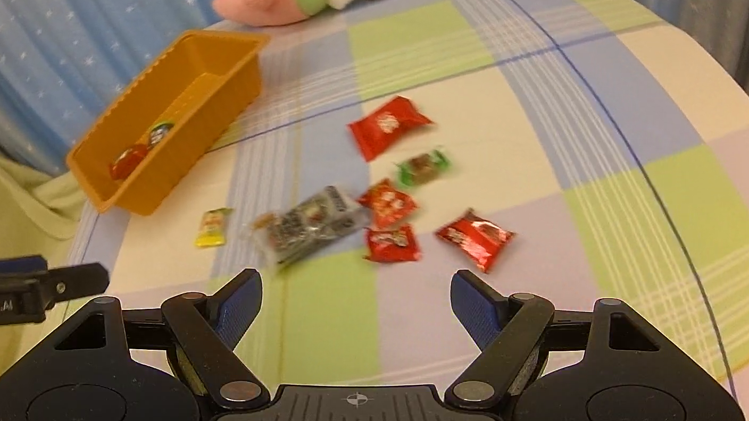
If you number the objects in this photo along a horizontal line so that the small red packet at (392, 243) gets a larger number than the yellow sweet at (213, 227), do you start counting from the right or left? left
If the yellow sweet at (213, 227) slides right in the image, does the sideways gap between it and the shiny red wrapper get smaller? yes
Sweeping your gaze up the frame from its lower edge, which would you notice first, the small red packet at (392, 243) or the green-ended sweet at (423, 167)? the small red packet
